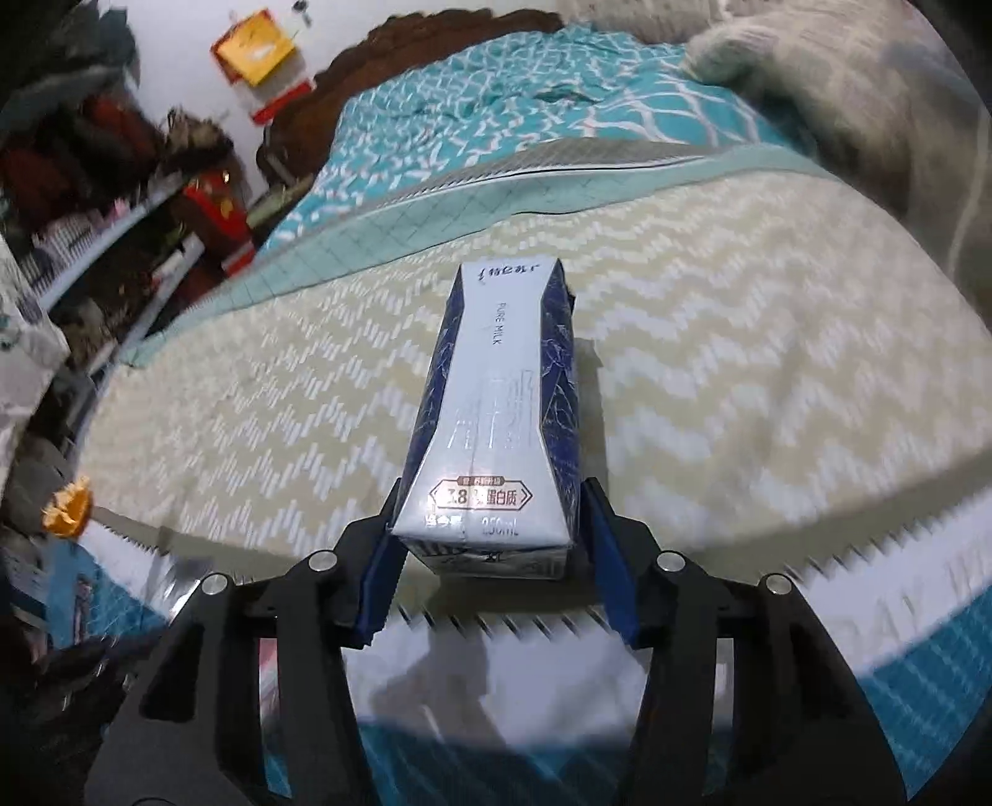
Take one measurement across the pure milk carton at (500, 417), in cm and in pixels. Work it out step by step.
True size ≈ 4.6 cm
Endpoints: (419, 410), (577, 424)
Size in the image = √((577 − 419)² + (424 − 410)²) = 159 px
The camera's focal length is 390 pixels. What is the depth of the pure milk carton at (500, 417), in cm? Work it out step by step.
Distance = focal length × true size ÷ size in the image = 390 × 4.6 ÷ 159 = 11.3 cm
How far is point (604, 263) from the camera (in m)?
0.221
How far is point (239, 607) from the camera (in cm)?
6.0
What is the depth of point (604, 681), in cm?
9.0
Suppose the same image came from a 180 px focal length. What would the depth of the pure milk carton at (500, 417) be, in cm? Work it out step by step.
Distance = focal length × true size ÷ size in the image = 180 × 4.6 ÷ 159 = 5.2 cm
